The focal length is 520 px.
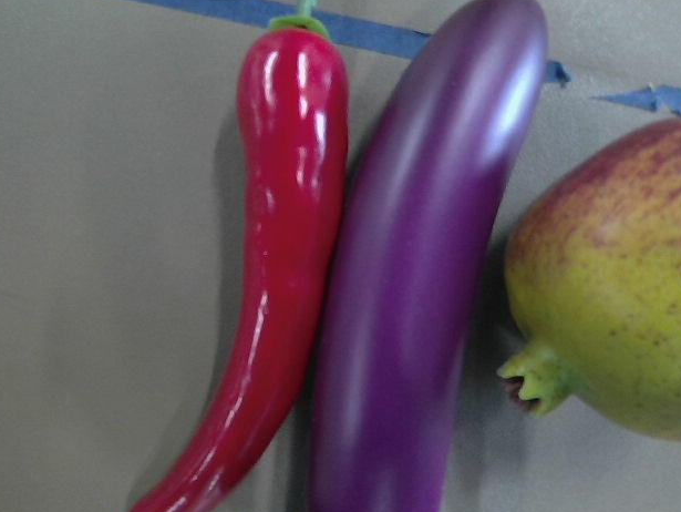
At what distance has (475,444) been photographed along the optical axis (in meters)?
0.167

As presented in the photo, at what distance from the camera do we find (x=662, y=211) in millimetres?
105

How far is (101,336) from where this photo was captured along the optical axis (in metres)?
0.174

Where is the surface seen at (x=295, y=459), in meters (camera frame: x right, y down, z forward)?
(-0.015, 0.067, 0.168)

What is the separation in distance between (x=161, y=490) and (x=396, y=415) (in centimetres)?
8.1

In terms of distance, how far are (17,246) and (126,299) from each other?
0.140 feet

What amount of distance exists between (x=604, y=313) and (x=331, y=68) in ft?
0.323

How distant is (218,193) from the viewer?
6.90 inches

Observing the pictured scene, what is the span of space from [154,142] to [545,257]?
5.17 inches

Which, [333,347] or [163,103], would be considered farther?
[163,103]

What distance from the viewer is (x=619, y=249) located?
10.7 cm

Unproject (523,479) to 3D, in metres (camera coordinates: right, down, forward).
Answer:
(0.059, 0.072, 0.166)

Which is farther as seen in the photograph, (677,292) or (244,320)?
(244,320)

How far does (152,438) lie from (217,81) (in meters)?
0.123

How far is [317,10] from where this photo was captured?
7.03 inches

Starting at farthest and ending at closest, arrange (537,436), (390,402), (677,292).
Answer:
(537,436)
(390,402)
(677,292)

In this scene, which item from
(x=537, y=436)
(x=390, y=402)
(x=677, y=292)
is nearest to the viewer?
(x=677, y=292)

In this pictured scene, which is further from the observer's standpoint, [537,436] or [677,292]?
[537,436]

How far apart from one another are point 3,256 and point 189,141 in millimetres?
75

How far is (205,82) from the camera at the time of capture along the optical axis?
0.585ft

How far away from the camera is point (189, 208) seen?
6.90 inches

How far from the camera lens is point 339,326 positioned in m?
0.140

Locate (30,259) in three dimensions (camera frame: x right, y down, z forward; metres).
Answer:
(-0.106, 0.001, 0.176)
